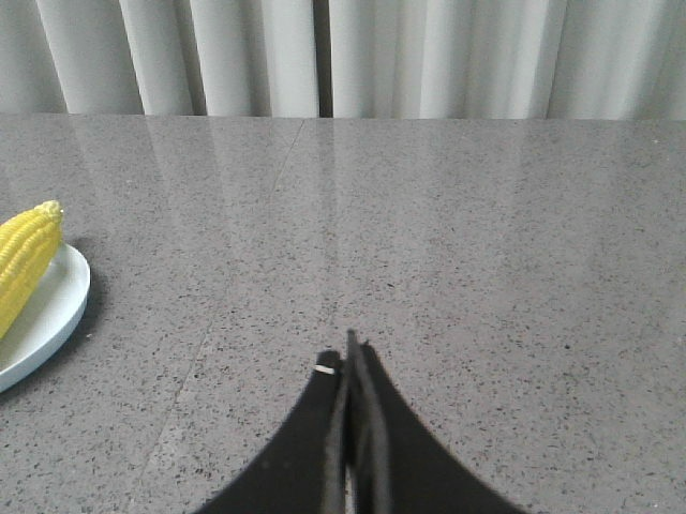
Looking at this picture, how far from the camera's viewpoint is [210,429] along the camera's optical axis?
0.964 feet

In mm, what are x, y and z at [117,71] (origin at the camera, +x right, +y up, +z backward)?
(-304, 237, -728)

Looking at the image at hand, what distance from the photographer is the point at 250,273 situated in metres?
0.415

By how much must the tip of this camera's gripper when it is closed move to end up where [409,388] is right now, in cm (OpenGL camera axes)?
(3.9, -5.3, -19.8)

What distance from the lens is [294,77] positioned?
69.1cm

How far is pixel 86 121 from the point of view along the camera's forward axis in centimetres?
71.3

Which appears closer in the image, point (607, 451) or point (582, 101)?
point (607, 451)

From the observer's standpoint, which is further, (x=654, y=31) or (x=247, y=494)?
(x=654, y=31)

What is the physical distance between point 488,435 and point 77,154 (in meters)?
0.550

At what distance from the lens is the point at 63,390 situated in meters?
0.322

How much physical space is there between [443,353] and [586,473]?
4.01 inches

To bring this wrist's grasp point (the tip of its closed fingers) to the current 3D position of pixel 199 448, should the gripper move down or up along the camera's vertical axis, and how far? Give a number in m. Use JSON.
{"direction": "down", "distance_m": 0.077}

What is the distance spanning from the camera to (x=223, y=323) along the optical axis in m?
0.367

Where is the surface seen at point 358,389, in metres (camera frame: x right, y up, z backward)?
(0.003, -0.025, -0.093)

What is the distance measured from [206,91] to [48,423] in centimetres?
51.9

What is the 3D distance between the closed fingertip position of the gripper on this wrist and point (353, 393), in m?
0.025

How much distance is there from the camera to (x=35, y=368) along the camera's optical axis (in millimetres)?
334

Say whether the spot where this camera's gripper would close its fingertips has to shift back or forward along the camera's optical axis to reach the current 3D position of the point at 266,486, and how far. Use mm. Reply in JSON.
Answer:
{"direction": "back", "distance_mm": 50}

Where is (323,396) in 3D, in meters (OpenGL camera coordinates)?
(-0.003, -0.026, -0.090)

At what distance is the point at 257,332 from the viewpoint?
35.9 centimetres

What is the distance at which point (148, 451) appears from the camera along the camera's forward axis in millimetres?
284

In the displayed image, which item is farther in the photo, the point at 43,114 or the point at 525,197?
the point at 43,114

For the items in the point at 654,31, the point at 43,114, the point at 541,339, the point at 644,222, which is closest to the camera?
the point at 541,339

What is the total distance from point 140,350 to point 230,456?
10.8 centimetres

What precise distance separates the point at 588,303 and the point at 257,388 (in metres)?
0.237

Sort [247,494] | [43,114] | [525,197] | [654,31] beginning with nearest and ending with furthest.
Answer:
[247,494] < [525,197] < [654,31] < [43,114]
